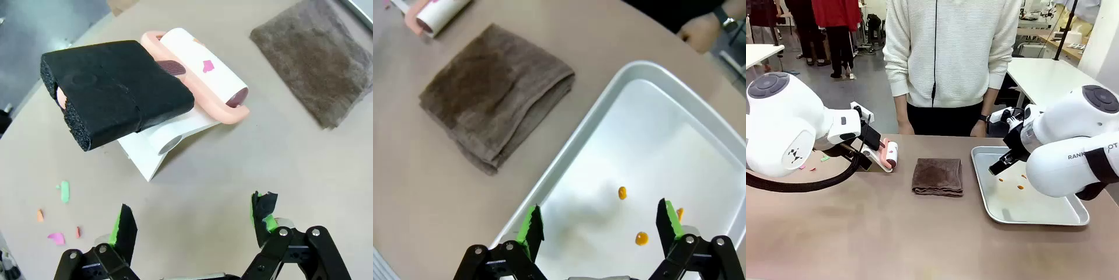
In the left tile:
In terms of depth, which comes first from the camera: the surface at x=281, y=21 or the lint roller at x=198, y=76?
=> lint roller at x=198, y=76
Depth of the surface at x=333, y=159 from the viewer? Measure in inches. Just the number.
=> 8.8
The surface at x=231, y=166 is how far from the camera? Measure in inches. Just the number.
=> 9.3
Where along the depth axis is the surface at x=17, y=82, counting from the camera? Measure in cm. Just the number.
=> 100.8
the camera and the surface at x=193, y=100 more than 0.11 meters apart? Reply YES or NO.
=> YES.
